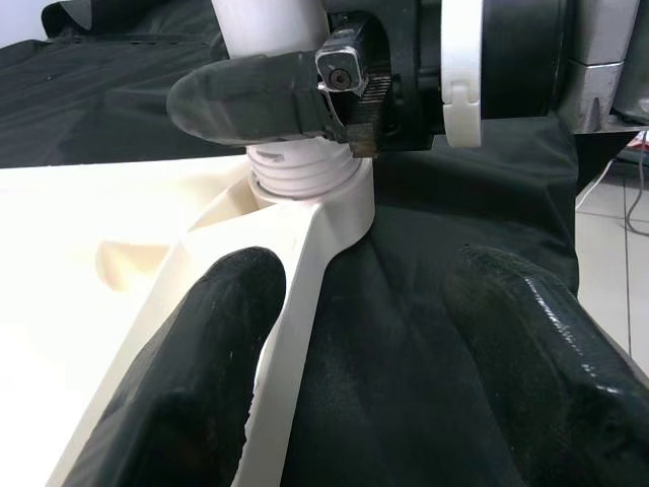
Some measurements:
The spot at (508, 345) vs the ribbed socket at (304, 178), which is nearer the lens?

the spot at (508, 345)

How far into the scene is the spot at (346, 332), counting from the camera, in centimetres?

15.3cm

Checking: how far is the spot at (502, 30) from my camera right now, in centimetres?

10.4cm

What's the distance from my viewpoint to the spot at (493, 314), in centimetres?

7.6cm

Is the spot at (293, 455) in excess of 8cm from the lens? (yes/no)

yes

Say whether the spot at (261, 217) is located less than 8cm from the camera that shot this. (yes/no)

no

